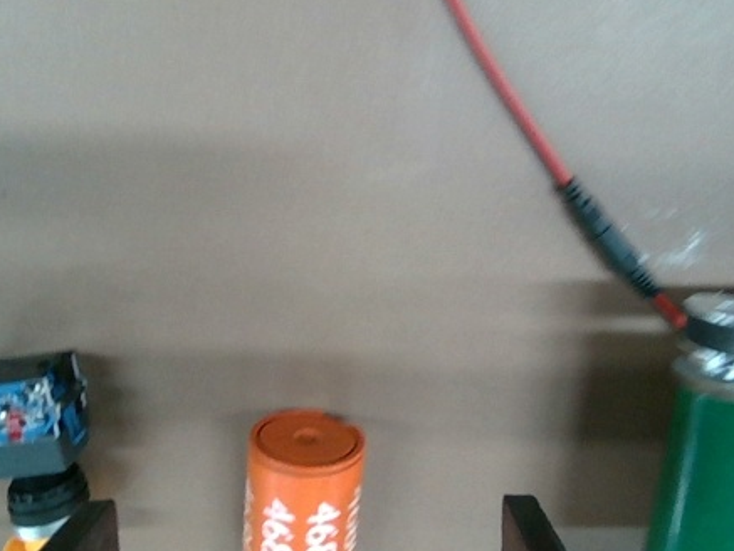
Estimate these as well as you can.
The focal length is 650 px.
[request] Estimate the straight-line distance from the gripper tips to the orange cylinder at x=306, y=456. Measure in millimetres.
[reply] 81 millimetres
